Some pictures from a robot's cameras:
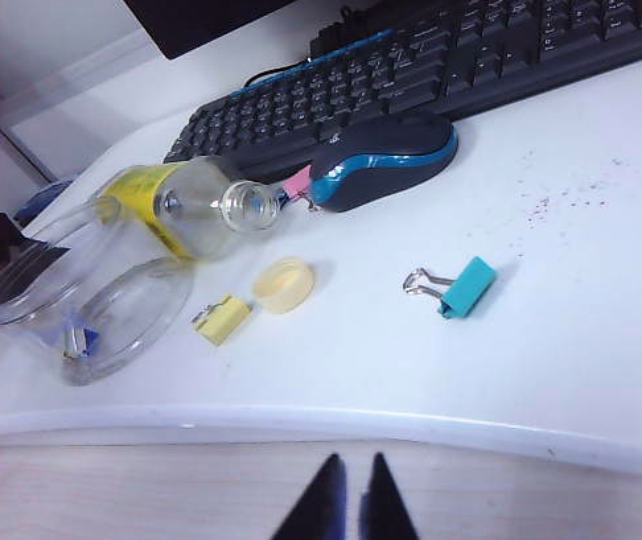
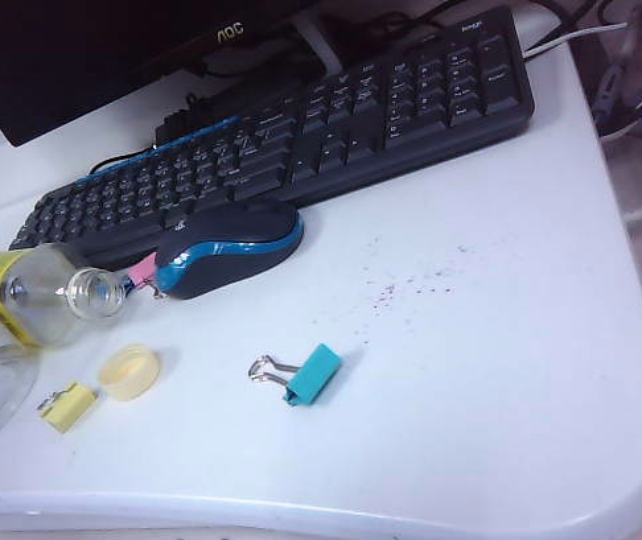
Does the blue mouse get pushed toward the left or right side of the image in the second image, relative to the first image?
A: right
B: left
B: left
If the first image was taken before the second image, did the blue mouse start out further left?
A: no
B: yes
A: no
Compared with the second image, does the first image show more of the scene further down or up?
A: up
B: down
B: down
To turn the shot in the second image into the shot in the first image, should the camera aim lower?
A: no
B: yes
B: yes
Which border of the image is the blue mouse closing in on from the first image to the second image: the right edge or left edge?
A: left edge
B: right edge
A: left edge
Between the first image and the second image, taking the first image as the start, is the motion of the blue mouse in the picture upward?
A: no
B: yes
A: no
